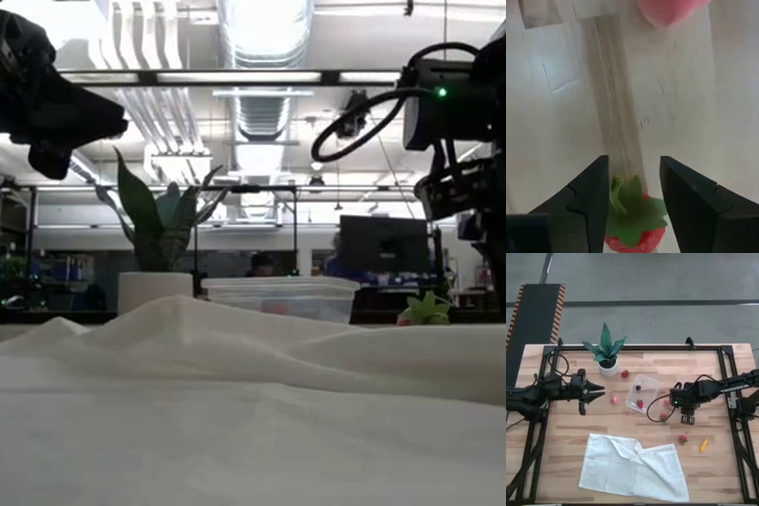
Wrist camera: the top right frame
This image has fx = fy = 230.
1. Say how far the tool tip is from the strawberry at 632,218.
roughly 3.2cm
